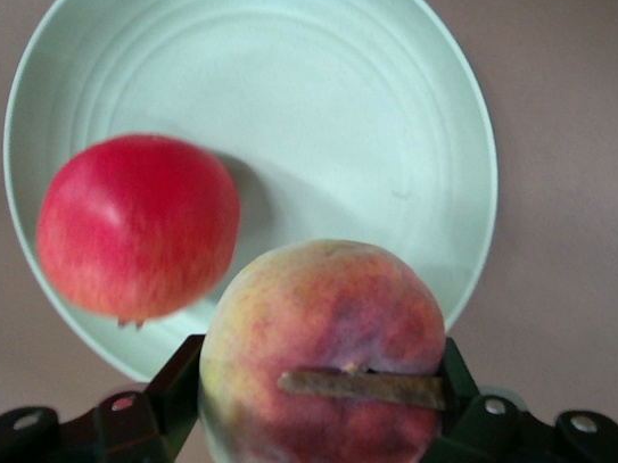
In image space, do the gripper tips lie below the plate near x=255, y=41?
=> Yes.
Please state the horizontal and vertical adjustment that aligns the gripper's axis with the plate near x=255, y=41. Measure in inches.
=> You'd move 1.3 inches left and 4.9 inches up.
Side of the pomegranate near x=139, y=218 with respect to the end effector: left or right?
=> Should be left.
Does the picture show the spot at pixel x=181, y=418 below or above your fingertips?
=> In the picture, the spot at pixel x=181, y=418 is below the fingertips.
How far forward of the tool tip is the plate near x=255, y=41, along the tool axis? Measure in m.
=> Roughly 0.055 metres.
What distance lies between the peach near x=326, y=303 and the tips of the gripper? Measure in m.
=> 0.053 metres from the fingertips.
